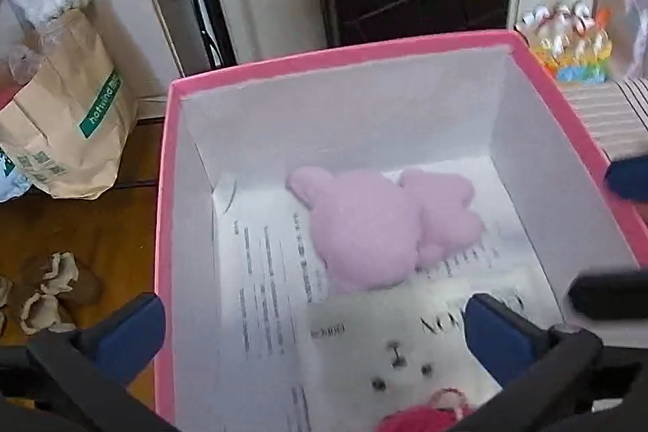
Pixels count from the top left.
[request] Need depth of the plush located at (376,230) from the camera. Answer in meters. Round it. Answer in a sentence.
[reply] From the lens, the plush located at (376,230) is about 0.28 m away.
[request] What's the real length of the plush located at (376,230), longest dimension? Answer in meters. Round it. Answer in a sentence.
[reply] The object referred to as the plush located at (376,230) is roughly 0.10 m long.
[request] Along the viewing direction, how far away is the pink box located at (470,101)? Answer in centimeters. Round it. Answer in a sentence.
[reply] From the lens, the pink box located at (470,101) is about 31 cm away.
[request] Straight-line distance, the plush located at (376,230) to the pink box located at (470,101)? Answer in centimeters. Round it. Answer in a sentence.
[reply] The segment joining the plush located at (376,230) and the pink box located at (470,101) has a length of 10 cm.
